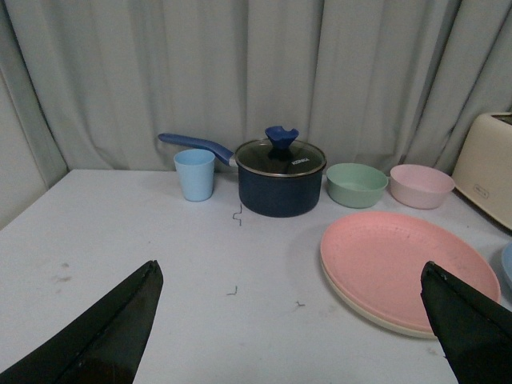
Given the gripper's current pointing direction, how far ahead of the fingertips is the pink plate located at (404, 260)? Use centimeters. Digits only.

28.6

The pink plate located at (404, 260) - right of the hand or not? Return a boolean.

true

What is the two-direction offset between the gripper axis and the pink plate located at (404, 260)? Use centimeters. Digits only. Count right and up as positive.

(21.4, -25.0)

